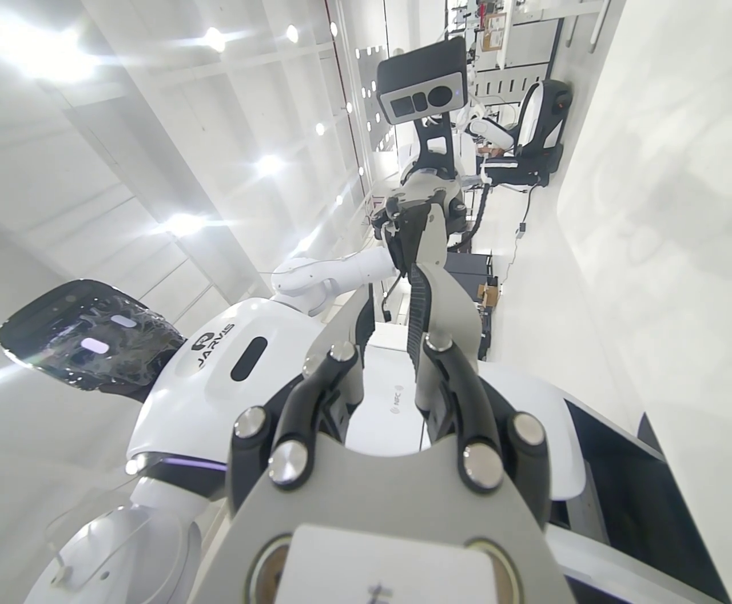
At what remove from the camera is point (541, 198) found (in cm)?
271.5

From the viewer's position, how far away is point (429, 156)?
276 millimetres

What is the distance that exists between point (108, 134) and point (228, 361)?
4.373 meters

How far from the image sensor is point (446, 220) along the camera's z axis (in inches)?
8.49

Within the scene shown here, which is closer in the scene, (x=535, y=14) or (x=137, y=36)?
(x=535, y=14)

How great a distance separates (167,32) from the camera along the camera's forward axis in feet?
10.679

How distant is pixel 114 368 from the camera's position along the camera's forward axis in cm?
43.1

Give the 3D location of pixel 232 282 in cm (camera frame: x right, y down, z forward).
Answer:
(-276.2, -0.4, 450.6)

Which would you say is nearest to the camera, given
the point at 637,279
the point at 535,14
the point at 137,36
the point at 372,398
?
the point at 637,279

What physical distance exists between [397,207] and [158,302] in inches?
184.70

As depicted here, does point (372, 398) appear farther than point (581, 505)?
No

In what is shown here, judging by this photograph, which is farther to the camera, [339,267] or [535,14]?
[535,14]

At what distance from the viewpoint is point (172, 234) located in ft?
12.022

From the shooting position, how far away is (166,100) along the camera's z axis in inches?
130.77

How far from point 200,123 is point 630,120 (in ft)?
16.420

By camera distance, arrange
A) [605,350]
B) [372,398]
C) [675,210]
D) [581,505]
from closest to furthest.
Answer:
[675,210], [372,398], [581,505], [605,350]

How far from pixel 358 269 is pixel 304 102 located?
614.6cm

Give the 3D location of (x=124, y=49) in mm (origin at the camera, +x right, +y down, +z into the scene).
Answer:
(-3034, -2682, 2903)

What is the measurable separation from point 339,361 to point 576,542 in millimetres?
419

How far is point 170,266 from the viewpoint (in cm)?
368.7

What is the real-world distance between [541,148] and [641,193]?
2573mm

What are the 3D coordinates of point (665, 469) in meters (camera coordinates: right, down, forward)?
(0.501, 0.338, 0.456)

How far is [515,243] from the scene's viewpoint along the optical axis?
3586 millimetres
